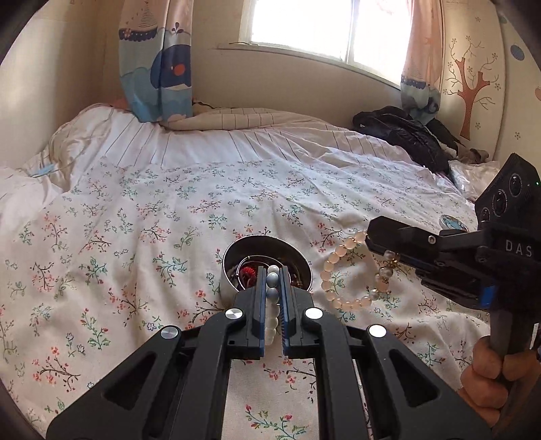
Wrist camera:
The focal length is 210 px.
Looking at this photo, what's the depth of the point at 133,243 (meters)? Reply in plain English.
The camera is separated from the point at 133,243 by 0.273 metres.
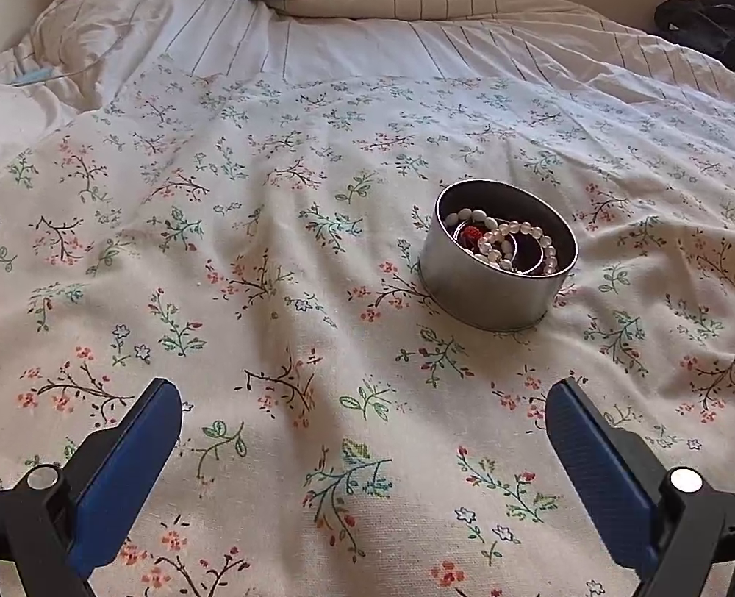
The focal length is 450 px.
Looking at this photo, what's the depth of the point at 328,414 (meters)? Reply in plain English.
The camera is separated from the point at 328,414 by 0.198 metres.
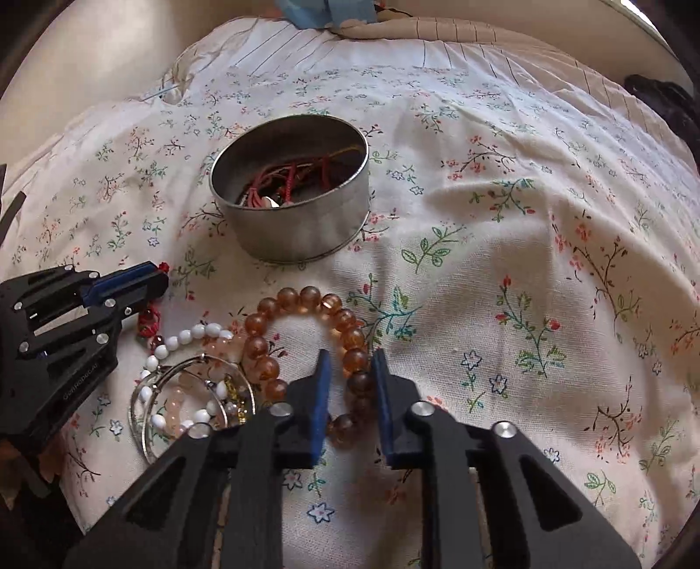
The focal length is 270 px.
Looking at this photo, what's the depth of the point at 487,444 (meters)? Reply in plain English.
The camera is separated from the point at 487,444 by 0.063 metres.
